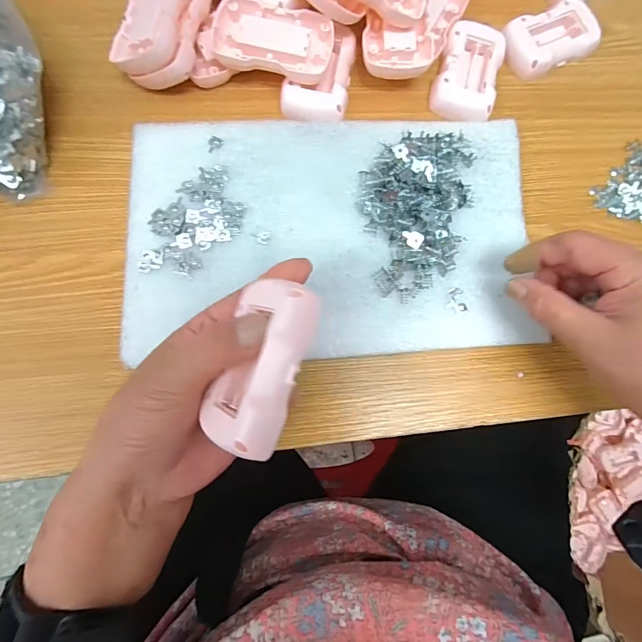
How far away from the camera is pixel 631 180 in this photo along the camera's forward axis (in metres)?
0.308

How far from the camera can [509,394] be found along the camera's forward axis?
28.1cm

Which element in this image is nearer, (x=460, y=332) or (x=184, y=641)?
(x=460, y=332)

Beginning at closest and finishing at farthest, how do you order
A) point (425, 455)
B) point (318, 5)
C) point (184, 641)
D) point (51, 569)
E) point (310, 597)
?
point (51, 569)
point (310, 597)
point (318, 5)
point (184, 641)
point (425, 455)

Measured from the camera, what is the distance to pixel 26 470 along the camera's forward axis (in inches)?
10.35

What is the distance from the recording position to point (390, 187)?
280 millimetres

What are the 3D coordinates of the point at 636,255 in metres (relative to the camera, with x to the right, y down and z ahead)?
(0.171, -0.036, 0.194)

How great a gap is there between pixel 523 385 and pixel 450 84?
24.9 cm

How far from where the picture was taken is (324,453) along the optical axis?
39.89 inches

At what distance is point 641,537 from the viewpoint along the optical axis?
221 mm

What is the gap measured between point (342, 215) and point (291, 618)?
0.885ft

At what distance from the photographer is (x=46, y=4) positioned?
331 millimetres

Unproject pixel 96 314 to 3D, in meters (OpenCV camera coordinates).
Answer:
(-0.160, -0.005, 0.280)

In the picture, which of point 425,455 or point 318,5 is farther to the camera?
point 425,455

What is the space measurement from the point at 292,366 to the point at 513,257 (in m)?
0.175

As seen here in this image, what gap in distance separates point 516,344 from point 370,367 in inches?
4.46

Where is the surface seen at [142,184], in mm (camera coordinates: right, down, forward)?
(-132, -103, 286)

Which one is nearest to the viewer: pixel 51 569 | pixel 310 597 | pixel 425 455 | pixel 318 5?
pixel 51 569

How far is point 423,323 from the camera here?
27.6 centimetres

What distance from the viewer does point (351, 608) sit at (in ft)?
0.775

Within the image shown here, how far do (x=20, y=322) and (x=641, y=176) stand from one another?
503 millimetres

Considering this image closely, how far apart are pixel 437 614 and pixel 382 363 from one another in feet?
0.504
